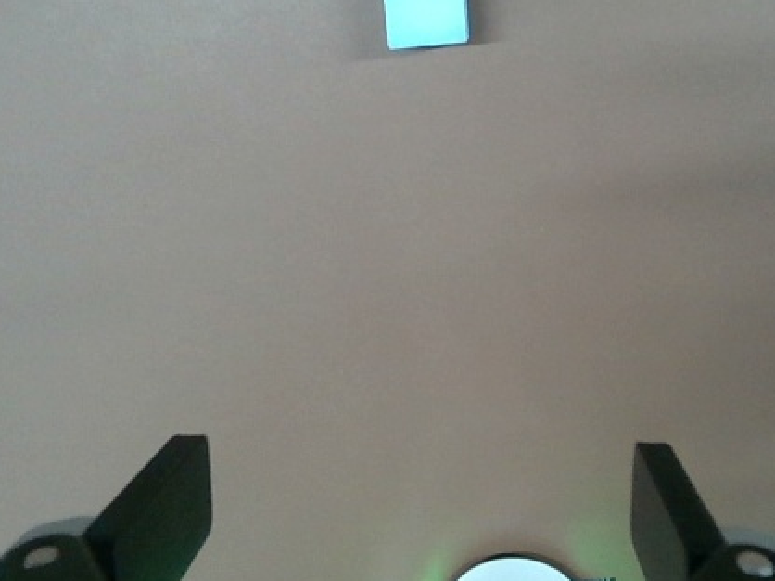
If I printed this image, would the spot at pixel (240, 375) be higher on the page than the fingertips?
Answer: Yes.
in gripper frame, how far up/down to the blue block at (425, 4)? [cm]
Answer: 18.2 centimeters up.
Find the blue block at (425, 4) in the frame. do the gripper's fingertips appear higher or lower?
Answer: Lower.
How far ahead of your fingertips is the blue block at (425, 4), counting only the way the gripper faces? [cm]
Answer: 38.1 centimeters forward.
